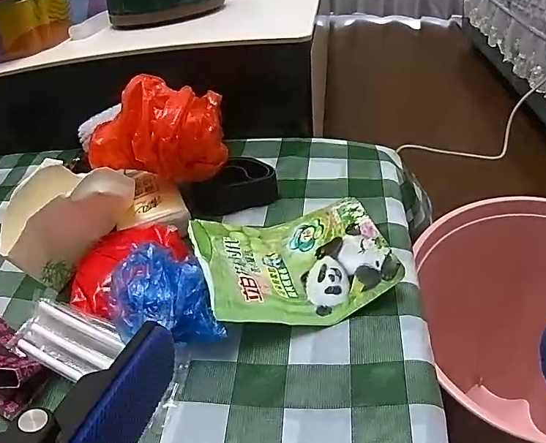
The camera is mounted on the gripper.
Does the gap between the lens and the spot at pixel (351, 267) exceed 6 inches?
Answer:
yes
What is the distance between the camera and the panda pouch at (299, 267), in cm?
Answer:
27.7 centimetres
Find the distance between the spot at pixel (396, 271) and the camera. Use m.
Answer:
0.242 metres
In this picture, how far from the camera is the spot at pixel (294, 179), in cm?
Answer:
36.1 centimetres
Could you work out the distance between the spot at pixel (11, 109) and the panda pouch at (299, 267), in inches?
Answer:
14.7 inches
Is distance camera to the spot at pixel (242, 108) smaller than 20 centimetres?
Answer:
no
